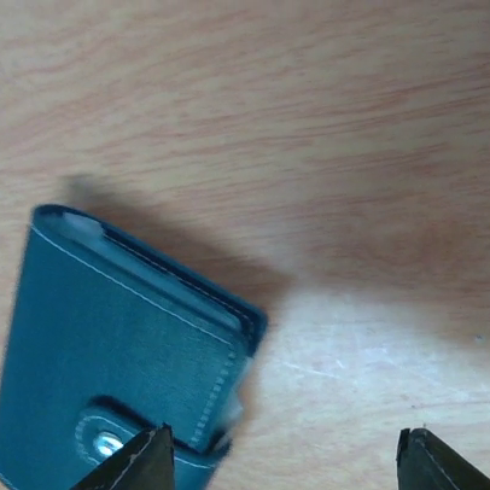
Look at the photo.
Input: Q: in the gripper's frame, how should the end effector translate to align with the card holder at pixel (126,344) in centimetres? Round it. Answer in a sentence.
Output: Shift it 4 cm left and 0 cm up.
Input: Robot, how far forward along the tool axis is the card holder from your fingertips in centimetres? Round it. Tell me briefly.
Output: 4 cm from the fingertips.
